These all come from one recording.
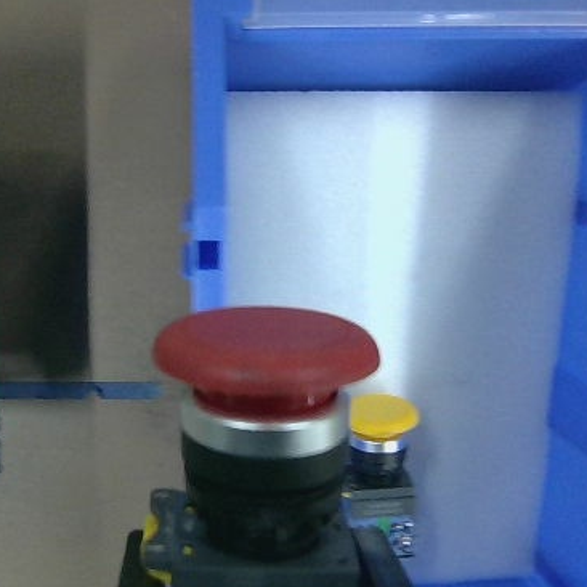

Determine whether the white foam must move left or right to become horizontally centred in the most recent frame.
Left

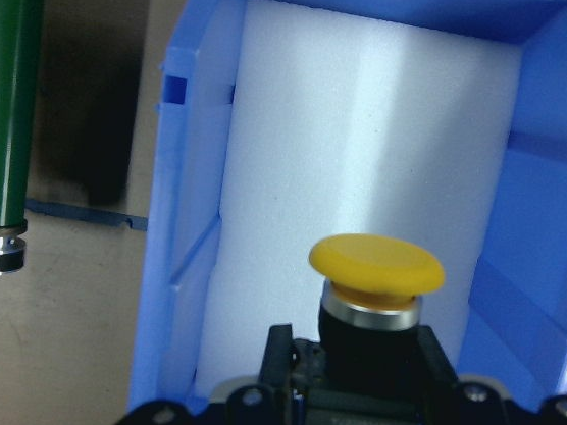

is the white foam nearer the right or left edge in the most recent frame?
Right

